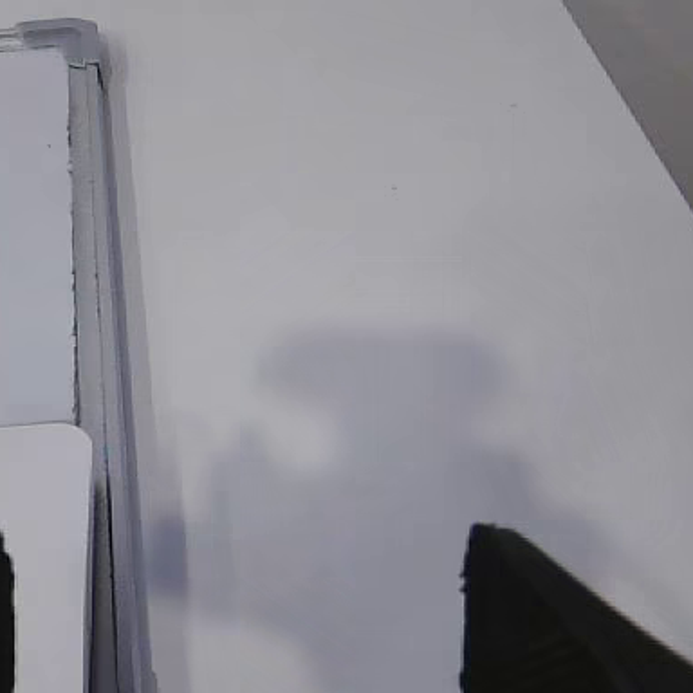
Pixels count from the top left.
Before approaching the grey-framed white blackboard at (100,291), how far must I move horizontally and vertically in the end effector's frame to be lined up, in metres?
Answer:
left 0.056 m and down 0.048 m
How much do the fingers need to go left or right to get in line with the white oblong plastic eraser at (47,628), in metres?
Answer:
left 0.055 m
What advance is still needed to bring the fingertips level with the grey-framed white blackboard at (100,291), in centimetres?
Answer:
~28.7 cm
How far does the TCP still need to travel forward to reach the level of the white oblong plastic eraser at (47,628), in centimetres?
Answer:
~11.8 cm
